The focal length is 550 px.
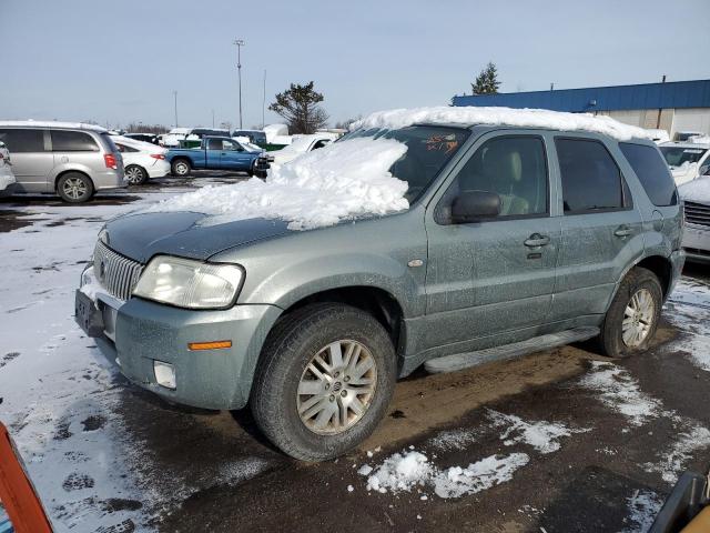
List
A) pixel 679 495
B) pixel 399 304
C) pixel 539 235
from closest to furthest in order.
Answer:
pixel 679 495 < pixel 399 304 < pixel 539 235

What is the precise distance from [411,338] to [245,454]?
1.09 meters

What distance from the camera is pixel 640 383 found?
4.05m

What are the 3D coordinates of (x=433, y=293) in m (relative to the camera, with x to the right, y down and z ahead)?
(0.44, 0.15, 3.12)

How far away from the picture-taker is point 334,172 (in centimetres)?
359

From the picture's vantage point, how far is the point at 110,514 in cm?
243

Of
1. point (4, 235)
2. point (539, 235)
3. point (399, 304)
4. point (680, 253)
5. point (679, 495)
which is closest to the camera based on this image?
point (679, 495)

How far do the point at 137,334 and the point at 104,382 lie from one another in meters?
1.35

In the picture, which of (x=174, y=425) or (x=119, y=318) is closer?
(x=119, y=318)

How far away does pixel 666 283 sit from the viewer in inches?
185

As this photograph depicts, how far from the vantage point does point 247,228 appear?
9.07ft

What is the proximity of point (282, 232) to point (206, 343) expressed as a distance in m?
0.64

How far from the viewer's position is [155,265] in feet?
8.77

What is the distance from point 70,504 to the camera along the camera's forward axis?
2477 mm

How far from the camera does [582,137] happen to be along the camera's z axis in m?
4.02

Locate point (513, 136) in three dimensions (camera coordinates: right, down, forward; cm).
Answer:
(103, -85, 359)

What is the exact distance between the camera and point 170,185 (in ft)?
59.9

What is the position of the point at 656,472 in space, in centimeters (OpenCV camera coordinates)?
(157, 108, 289)

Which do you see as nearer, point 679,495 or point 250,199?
point 679,495

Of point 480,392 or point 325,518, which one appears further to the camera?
point 480,392

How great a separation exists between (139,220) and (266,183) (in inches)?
37.3

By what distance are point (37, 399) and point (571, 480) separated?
3.13 meters

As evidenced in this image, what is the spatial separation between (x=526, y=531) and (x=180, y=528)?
1499mm
